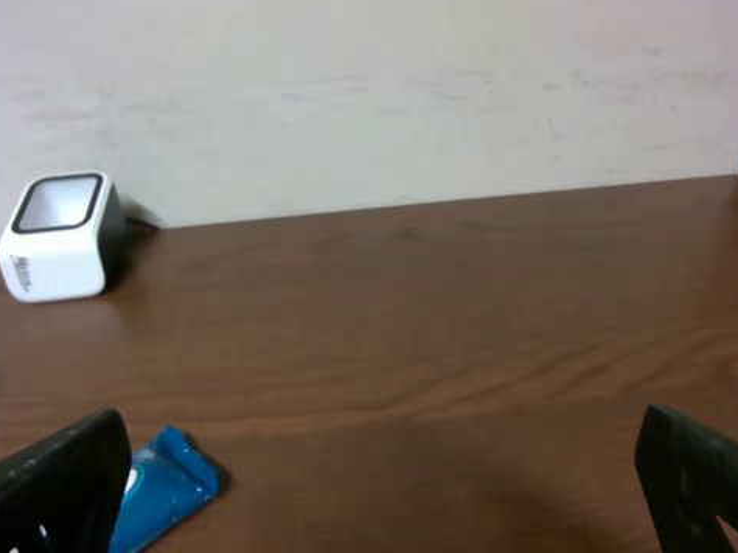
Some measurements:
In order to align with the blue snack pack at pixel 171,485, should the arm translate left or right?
left
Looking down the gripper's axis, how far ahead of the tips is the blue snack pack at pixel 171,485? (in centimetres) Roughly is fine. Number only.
12
